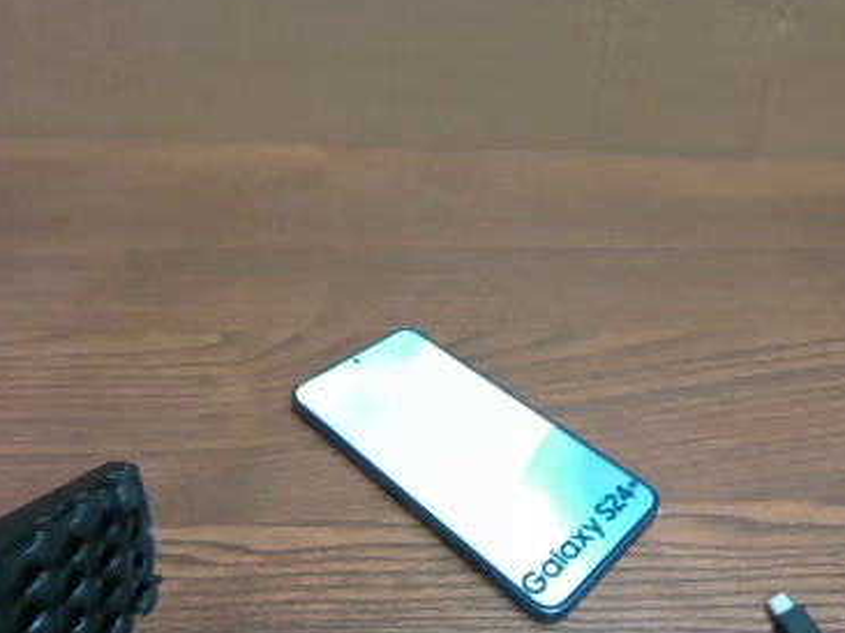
### How far is the fingertip position from the phone located at (516, 490)?
roughly 217 mm

